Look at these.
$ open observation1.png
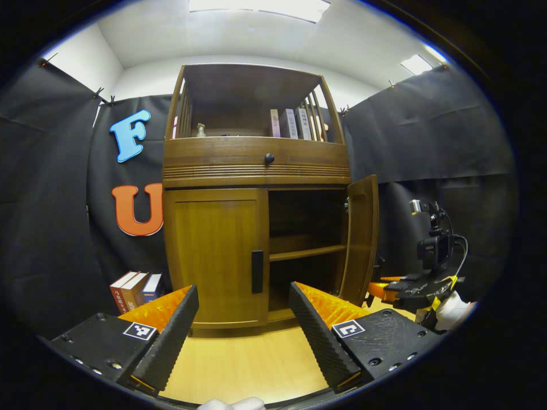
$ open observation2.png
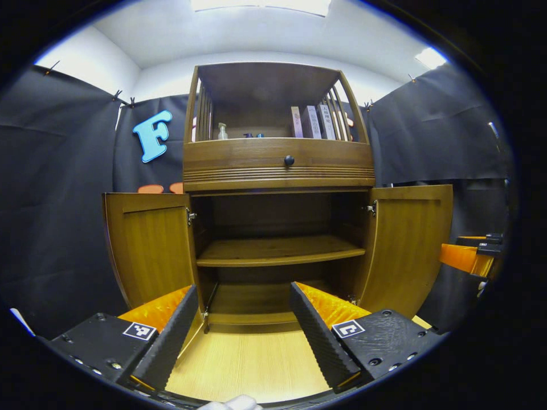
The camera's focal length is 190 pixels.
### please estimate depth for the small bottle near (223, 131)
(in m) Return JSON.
{"answer_m": 0.72}

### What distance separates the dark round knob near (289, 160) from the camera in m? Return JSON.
{"answer_m": 0.43}

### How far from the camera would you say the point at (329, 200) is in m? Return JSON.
{"answer_m": 0.82}

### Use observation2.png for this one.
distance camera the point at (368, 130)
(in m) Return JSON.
{"answer_m": 1.08}

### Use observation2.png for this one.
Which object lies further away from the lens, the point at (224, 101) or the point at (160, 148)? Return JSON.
{"answer": "point at (160, 148)"}

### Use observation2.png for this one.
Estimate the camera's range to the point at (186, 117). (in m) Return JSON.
{"answer_m": 0.43}

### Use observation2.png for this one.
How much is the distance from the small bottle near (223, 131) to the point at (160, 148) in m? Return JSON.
{"answer_m": 0.39}

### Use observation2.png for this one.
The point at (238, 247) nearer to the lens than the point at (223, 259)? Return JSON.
{"answer": false}

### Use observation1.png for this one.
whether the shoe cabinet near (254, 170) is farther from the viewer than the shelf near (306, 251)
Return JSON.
{"answer": false}

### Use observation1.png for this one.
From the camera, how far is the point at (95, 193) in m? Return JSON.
{"answer_m": 0.60}

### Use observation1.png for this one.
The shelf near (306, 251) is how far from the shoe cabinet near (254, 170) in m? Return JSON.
{"answer_m": 0.30}

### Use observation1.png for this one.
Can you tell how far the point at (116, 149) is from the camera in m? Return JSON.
{"answer_m": 0.65}

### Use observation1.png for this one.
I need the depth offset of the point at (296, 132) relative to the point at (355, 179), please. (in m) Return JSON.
{"answer_m": -0.53}

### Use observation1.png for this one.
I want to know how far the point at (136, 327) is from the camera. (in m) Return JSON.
{"answer_m": 0.05}

